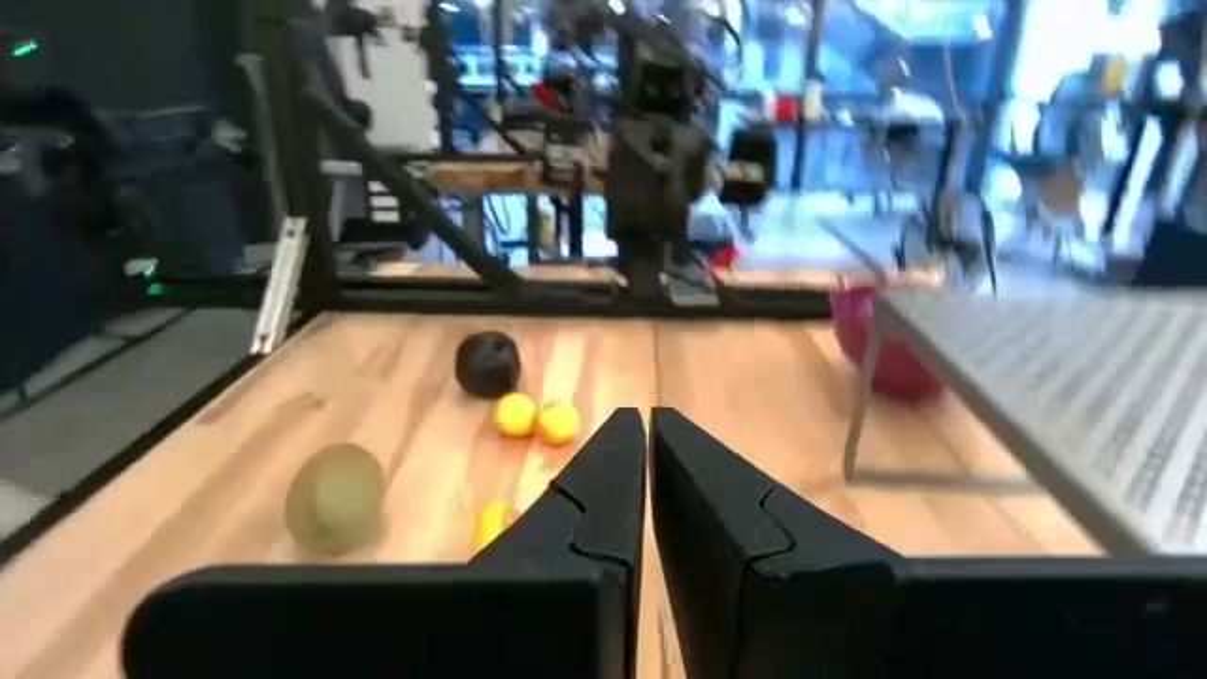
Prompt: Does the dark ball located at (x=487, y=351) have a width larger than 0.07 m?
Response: nope

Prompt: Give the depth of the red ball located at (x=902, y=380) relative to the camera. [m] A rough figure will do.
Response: Maybe 0.52 m.

